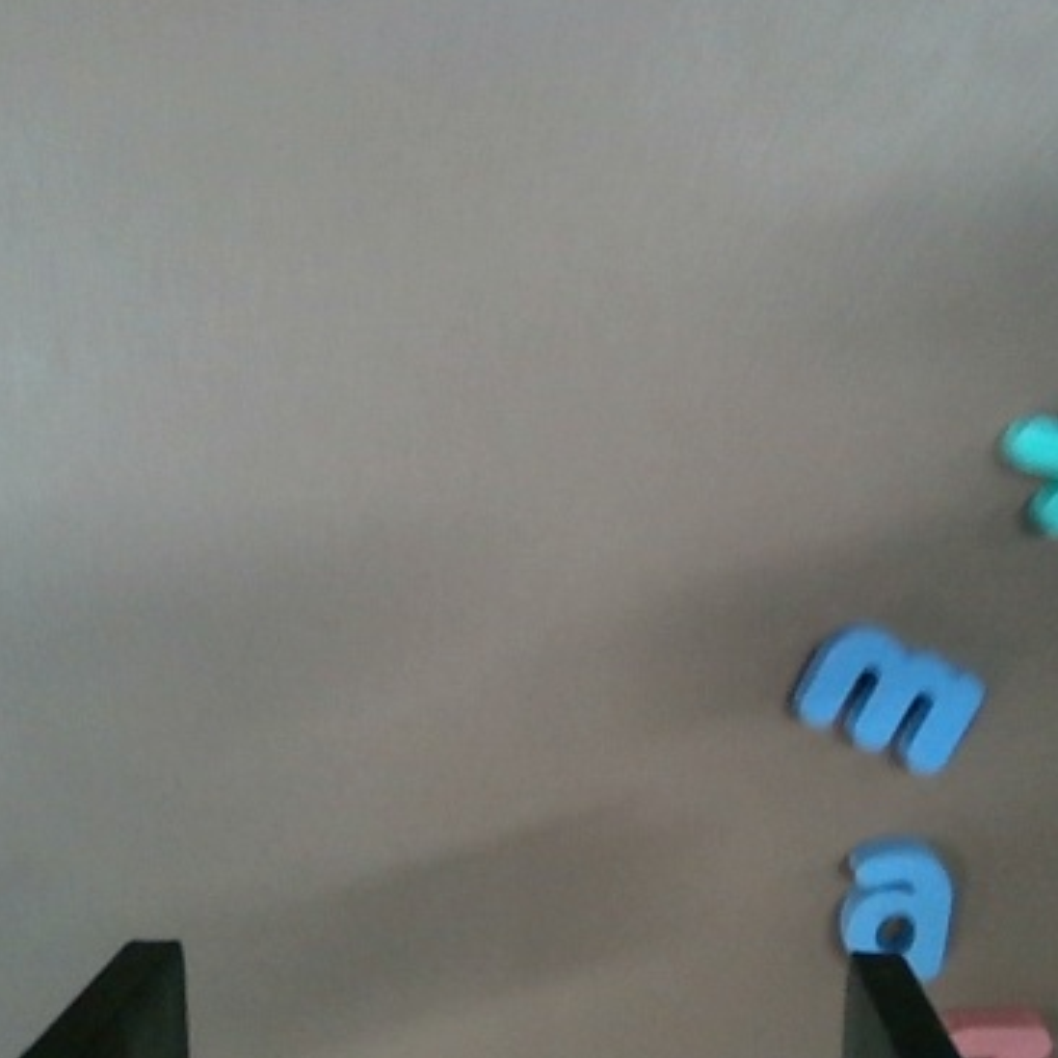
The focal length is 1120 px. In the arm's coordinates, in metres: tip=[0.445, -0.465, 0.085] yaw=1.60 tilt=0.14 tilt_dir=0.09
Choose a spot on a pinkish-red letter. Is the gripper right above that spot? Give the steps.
Pinkish-red letter: pixel (1007, 1044)
Where the gripper would land: (537, 760)
Offset right in the picture: about 0.112 m
Offset up in the picture: about -0.075 m
Picture right, in the arm's axes = (cos(yaw), sin(yaw)) = (cos(1.60), sin(1.60)) = (-0.029, 1.000)
Picture up, in the arm's axes = (-sin(yaw), cos(yaw)) = (-1.000, -0.029)
Move = offset right * picture right + offset up * picture up = 0.112 * (-0.029, 1.000) + (-0.075) * (-1.000, -0.029) = (0.072, 0.114) m
Target = tip + move = (0.445, -0.465) + (0.072, 0.114) = (0.517, -0.351) m
Distance to move = sqrt(0.072^2 + 0.114^2) = 0.135 m
Lined up (within 0.02 m)? 0.135 >= 0.02, so no
